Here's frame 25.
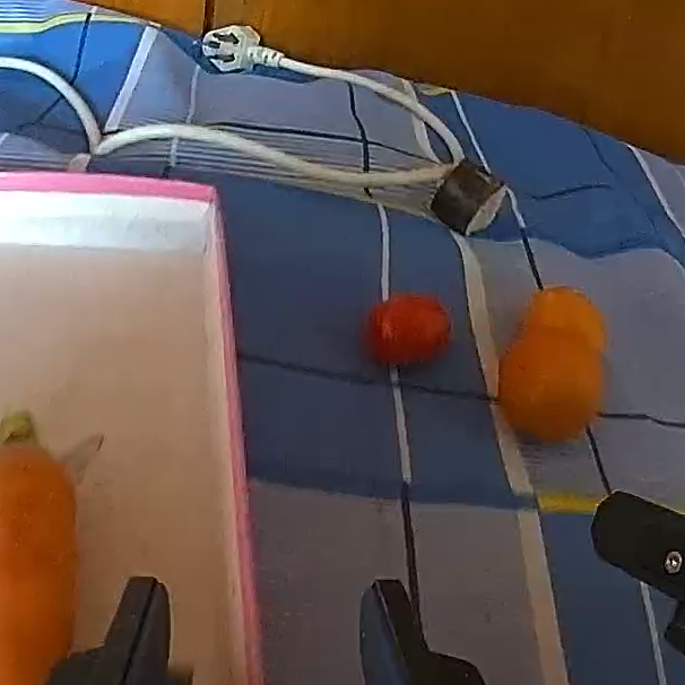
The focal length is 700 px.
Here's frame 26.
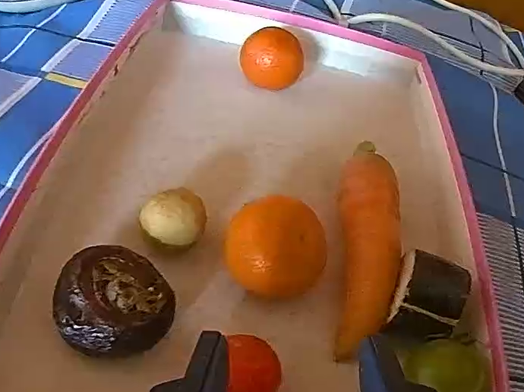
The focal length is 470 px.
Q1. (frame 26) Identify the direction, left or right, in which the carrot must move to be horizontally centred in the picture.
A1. left

